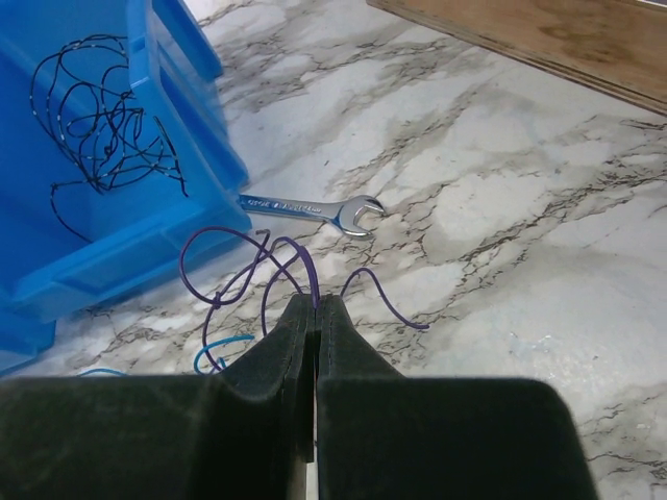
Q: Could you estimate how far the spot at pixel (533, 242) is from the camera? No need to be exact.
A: About 22 cm.
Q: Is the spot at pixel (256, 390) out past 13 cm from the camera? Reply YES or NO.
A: NO.
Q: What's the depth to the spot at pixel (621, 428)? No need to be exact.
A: About 18 cm.
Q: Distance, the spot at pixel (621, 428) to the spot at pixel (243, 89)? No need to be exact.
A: About 34 cm.
